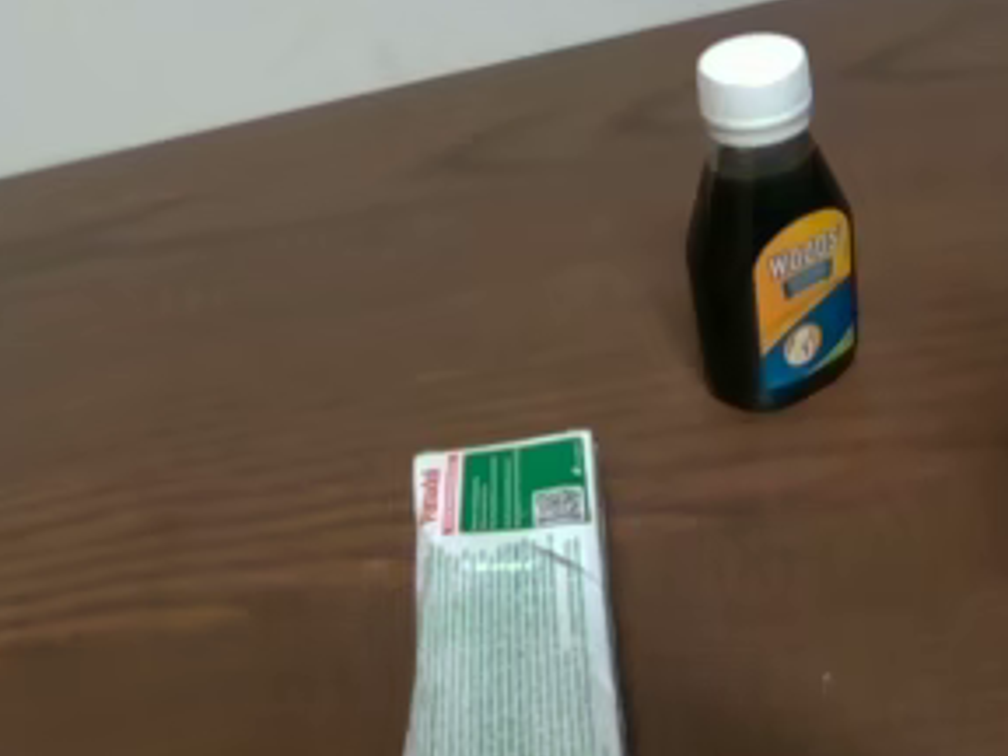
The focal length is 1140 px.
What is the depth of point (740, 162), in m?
0.310
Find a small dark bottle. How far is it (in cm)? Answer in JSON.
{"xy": [771, 218], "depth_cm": 31.5}
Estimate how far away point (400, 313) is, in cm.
44.0
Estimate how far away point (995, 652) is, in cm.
26.4
